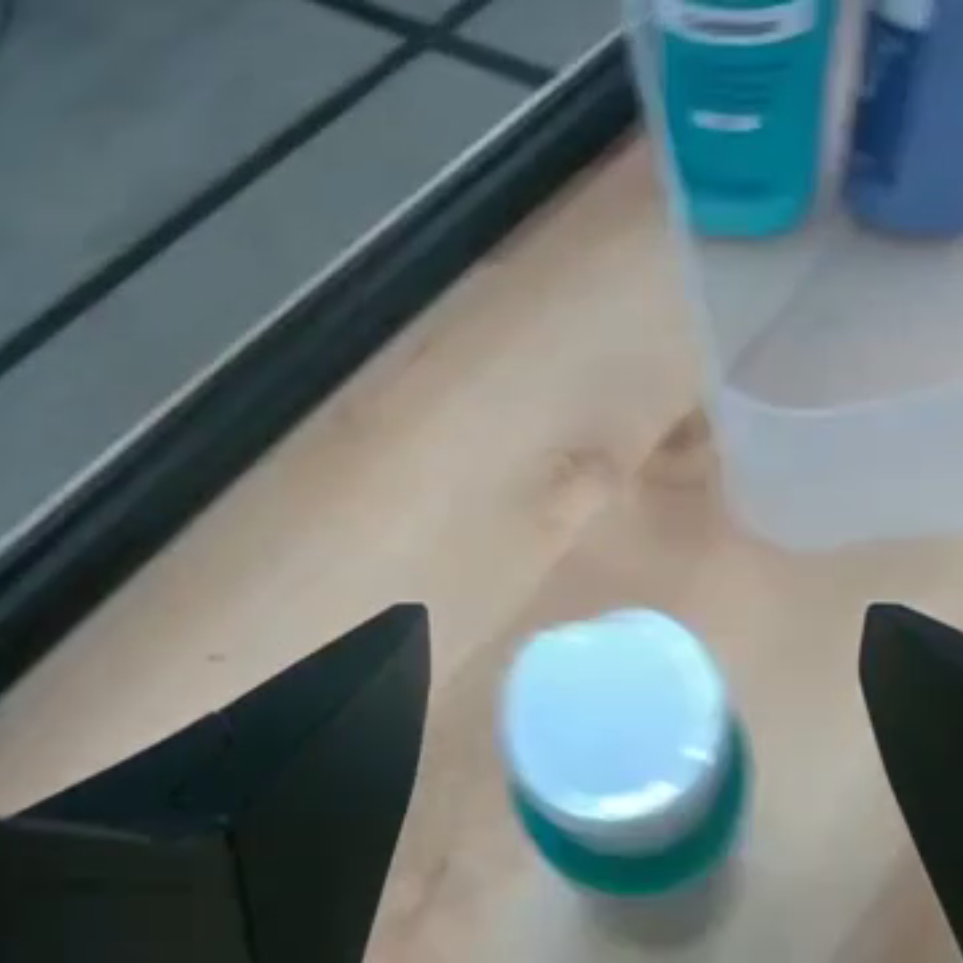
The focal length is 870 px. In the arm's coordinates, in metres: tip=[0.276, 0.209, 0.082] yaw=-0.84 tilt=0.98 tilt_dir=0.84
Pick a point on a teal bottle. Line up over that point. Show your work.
Teal bottle: at (621, 758)
Spot straight below the gripper: (679, 716)
Gap right in the picture ≈ -0.008 m
Gap up in the picture ≈ -0.006 m
Picture right, in the arm's axes = (cos(yaw), sin(yaw)) = (cos(-0.84), sin(-0.84)) = (0.667, -0.745)
Picture up, in the arm's axes = (-sin(yaw), cos(yaw)) = (0.745, 0.667)
Move = gap right × picture right + gap up × picture up = -0.008 × (0.667, -0.745) + (-0.006) × (0.745, 0.667) = (-0.010, 0.002) m
Target = tip + move = (0.276, 0.209) + (-0.010, 0.002) = (0.266, 0.211) m
Distance to move = √((-0.010)² + 0.002²) = 0.010 m
Lined up already (within 0.02 m)? 0.010 < 0.02, so yes
